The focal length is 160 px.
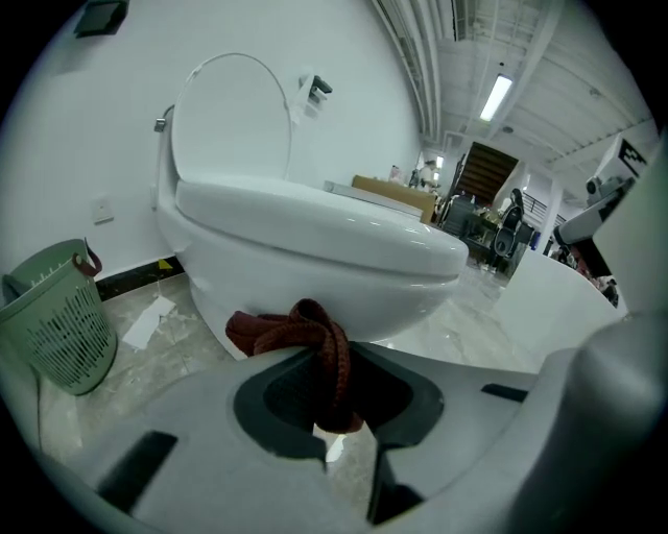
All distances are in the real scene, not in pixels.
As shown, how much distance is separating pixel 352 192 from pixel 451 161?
17.051ft

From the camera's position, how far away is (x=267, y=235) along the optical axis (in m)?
0.102

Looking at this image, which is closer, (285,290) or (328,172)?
(285,290)

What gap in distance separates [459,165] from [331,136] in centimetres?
485.2

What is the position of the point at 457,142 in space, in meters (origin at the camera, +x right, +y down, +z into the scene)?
(3.171, -3.136, 2.751)

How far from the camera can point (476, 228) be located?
9.967 feet

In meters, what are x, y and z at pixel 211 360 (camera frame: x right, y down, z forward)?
(-0.341, 0.268, 0.334)

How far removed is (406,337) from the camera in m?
0.589

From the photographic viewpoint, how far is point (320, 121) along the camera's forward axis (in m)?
0.868

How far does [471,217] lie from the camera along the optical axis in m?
3.031

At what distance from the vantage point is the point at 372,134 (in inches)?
55.98

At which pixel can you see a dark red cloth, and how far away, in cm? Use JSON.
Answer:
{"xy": [304, 335], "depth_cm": 9.9}

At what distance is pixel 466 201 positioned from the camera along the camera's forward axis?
3.087m

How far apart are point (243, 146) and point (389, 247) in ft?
1.565

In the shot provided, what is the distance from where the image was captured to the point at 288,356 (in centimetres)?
8.4

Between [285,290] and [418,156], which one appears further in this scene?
[418,156]

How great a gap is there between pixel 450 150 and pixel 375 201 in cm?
486.6

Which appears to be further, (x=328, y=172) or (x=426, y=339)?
(x=328, y=172)
